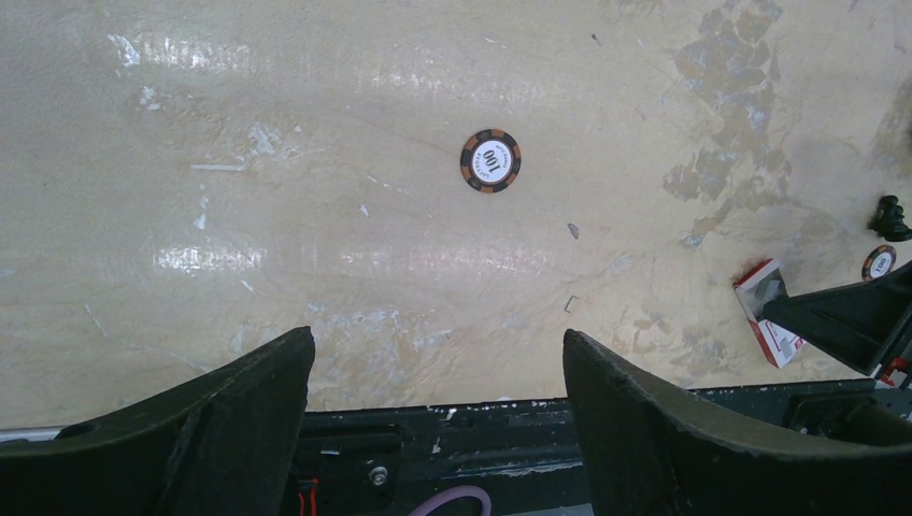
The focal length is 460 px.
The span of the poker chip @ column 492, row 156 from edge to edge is 40 mm.
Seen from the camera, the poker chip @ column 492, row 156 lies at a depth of 291 mm.
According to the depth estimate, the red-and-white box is 404 mm from the camera.
